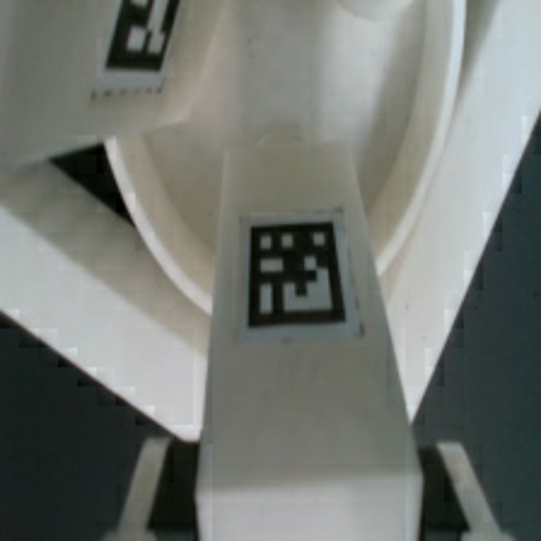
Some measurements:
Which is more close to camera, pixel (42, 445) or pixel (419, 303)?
Pixel (419, 303)
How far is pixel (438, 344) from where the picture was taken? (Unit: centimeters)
12.2 cm
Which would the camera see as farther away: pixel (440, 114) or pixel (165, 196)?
Pixel (165, 196)
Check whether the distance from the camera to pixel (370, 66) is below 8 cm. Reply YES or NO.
NO
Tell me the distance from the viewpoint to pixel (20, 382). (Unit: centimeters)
16.3 cm
